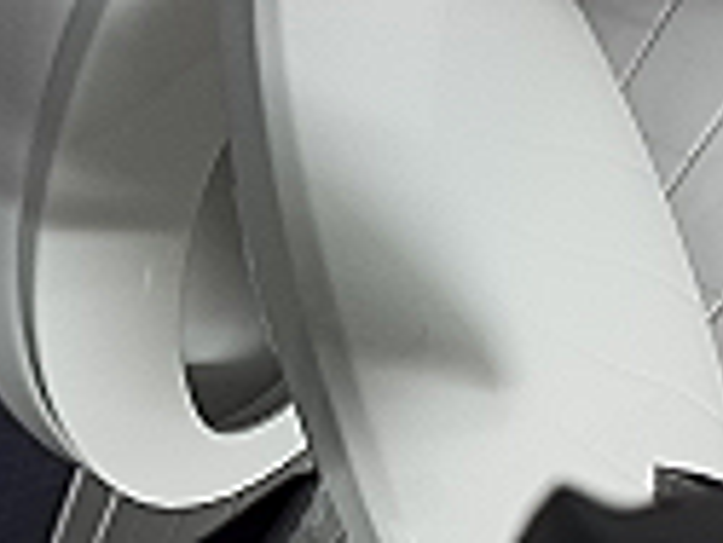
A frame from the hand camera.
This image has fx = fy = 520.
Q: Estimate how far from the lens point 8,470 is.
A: I'd say 86.9 cm.
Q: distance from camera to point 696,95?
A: I'd say 42.5 cm.
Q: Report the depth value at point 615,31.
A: 46.4 cm or so.
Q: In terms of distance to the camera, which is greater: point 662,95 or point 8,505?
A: Point 8,505 is further away.
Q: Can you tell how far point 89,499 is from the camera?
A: The depth is 96.8 cm.
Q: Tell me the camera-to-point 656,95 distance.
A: Depth: 44.5 cm.
